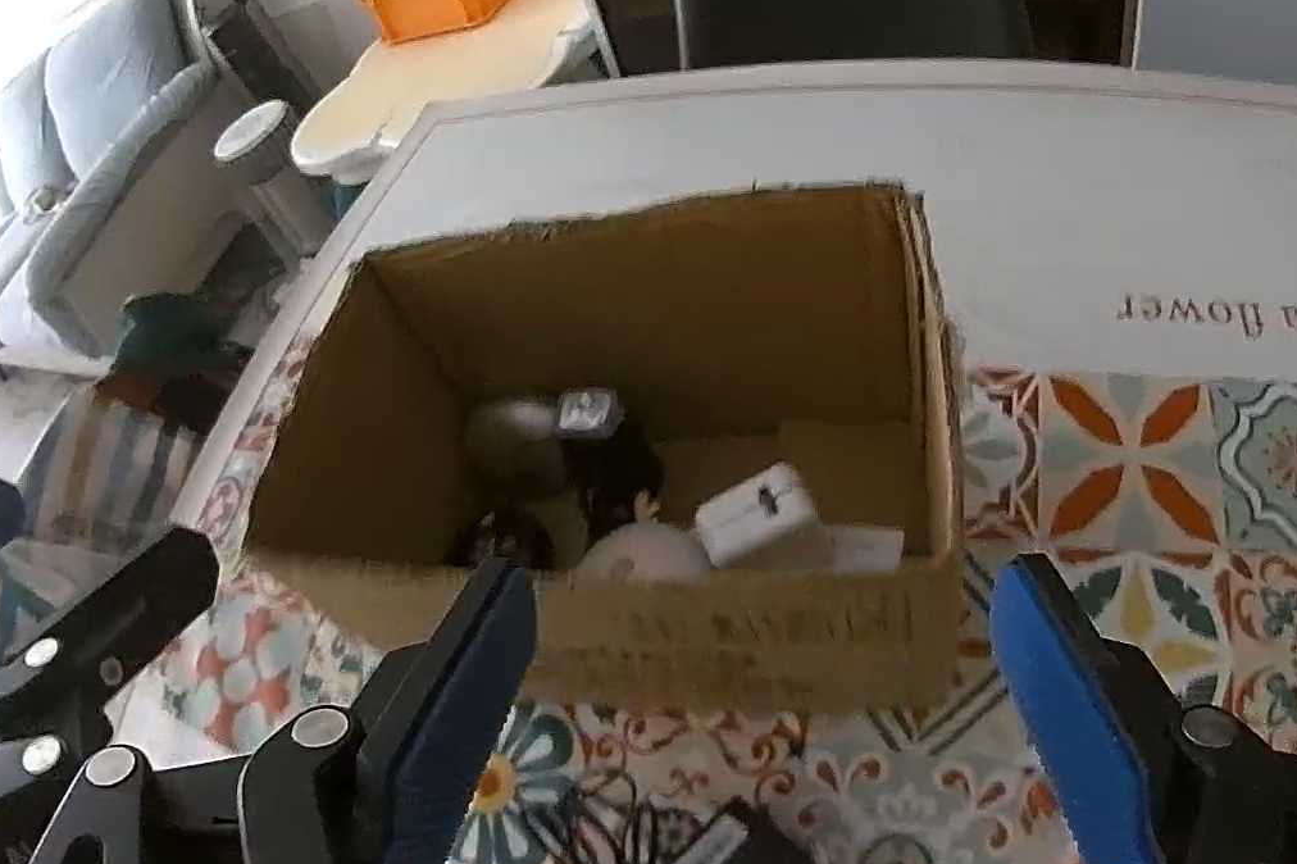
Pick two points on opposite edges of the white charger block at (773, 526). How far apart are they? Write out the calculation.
Physical span: about 4.4 cm
Edge pixels: (708, 559), (814, 507)
Apparent span = sqrt((814 - 708)^2 + (559 - 507)^2) = 118 px
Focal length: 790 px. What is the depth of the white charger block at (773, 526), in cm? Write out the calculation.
Depth = focal length * physical span / apparent span = 790 * 4.4 / 118 = 29.5 cm
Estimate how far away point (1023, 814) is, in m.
0.265
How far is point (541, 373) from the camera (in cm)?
36.2
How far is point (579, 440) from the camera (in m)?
0.332
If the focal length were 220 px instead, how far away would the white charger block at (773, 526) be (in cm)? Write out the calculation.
Depth = focal length * physical span / apparent span = 220 * 4.4 / 118 = 8.2 cm
